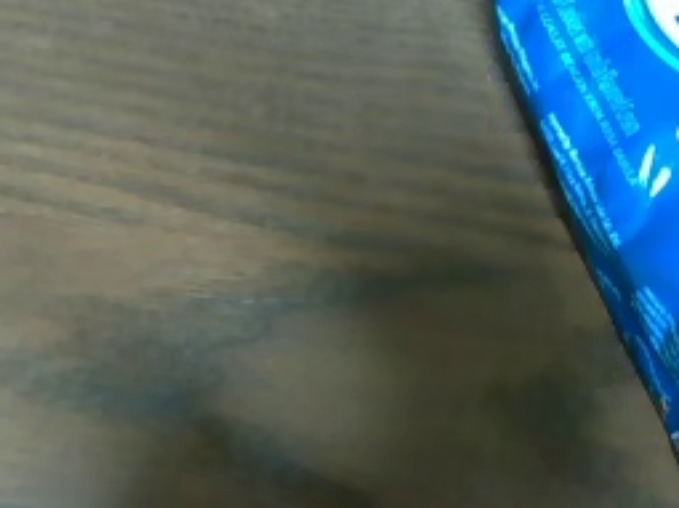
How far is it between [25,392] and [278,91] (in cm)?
9.6

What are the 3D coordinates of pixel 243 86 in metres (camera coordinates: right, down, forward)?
(-0.025, -0.043, 0.226)

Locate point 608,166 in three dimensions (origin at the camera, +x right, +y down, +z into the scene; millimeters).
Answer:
(58, -19, 185)

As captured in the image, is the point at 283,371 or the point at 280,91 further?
the point at 280,91

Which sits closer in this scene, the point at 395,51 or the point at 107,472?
the point at 107,472

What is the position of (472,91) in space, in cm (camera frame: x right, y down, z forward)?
(3.5, -4.2, 22.7)

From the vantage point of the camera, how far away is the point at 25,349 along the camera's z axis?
199 millimetres

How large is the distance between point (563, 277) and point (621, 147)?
1.48 inches

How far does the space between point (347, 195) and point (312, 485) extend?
2.78 inches

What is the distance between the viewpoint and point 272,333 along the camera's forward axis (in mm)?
201

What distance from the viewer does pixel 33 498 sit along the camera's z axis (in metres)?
0.187

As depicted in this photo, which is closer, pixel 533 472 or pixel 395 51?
pixel 533 472

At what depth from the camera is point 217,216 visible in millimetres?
212

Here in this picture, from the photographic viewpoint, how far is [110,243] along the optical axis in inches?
8.23

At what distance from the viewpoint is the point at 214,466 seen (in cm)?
18.9

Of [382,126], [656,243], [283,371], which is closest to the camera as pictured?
[656,243]

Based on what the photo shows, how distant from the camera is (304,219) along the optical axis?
212mm

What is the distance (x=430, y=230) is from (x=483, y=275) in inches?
0.67

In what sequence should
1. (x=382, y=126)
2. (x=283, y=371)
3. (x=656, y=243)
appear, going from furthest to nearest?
1. (x=382, y=126)
2. (x=283, y=371)
3. (x=656, y=243)

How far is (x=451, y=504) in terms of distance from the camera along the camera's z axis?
7.36 inches

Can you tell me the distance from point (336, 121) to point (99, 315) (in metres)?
0.076

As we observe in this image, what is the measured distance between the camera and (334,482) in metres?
0.188
